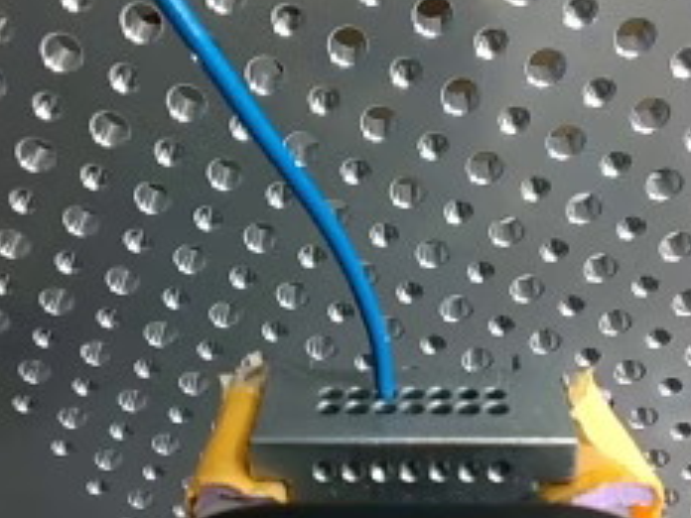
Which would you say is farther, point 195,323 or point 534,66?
point 195,323

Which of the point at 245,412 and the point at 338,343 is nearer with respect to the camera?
the point at 245,412

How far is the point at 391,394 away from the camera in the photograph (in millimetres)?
119

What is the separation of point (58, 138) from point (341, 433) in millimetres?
134

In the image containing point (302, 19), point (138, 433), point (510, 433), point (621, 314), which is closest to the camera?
point (510, 433)

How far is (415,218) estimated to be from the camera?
0.23 m

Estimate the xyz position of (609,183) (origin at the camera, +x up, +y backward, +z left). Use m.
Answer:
(0.019, -0.219, -0.065)

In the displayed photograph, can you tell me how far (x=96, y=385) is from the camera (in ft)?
0.87

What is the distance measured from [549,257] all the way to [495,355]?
36 millimetres

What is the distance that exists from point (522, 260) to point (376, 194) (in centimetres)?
4.3

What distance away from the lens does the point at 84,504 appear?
0.30 m

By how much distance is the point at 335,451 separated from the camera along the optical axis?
0.11 m

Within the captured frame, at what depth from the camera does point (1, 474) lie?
0.950ft

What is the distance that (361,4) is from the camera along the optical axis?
196 millimetres

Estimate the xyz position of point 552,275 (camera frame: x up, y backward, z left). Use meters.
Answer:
(-0.004, -0.237, -0.055)

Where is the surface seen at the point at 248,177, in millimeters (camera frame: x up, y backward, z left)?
(20, -222, 24)

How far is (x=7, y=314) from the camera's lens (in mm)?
250

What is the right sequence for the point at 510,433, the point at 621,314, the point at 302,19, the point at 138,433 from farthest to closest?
the point at 138,433
the point at 621,314
the point at 302,19
the point at 510,433

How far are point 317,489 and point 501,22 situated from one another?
122mm

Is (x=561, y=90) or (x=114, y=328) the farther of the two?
(x=114, y=328)

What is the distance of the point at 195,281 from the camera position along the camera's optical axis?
0.792 feet
